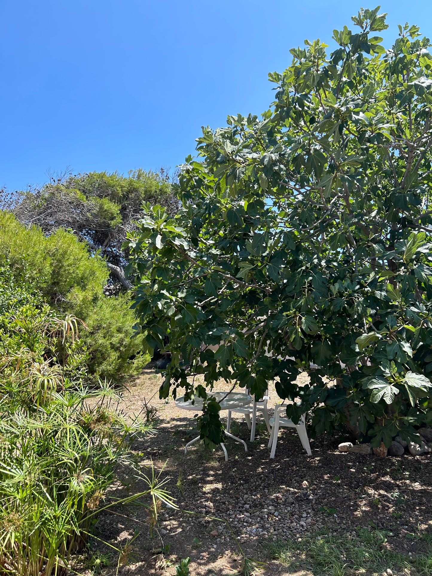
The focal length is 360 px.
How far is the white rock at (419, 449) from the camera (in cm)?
359.9
